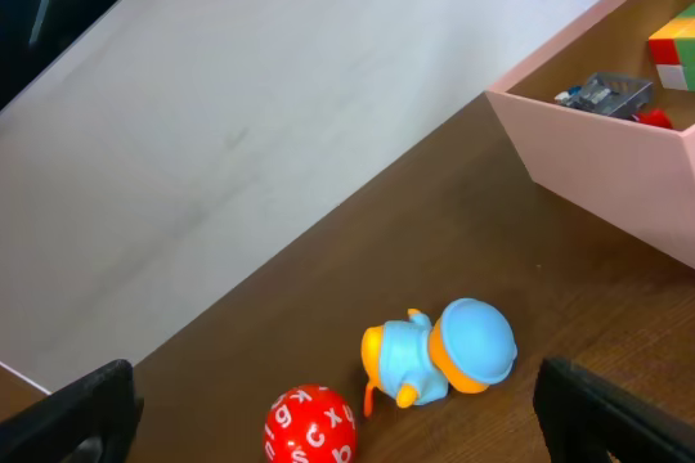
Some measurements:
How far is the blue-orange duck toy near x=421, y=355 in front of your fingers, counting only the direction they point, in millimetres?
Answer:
~142 millimetres
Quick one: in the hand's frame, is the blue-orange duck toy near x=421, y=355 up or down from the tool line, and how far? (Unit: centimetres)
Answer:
down by 12.3 centimetres
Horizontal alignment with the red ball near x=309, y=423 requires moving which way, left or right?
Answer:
left
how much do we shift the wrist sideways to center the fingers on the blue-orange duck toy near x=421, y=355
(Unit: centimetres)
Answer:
right by 5.4 centimetres
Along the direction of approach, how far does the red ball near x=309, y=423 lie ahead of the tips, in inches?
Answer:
~4.5 inches
